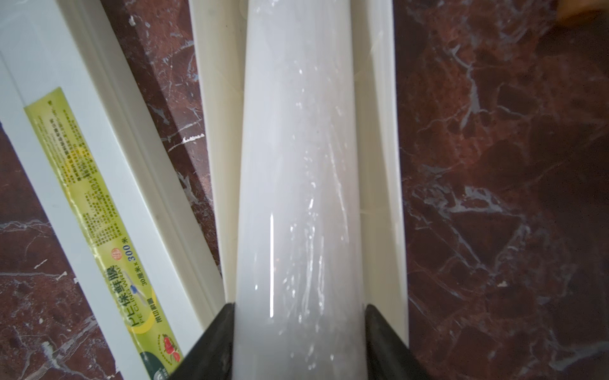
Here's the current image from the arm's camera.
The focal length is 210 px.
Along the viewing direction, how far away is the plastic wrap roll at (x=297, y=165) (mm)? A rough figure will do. About 83 mm
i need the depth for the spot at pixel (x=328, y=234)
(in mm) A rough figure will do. About 80 mm
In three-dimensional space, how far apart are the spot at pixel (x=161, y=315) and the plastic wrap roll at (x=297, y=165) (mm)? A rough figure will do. About 142 mm
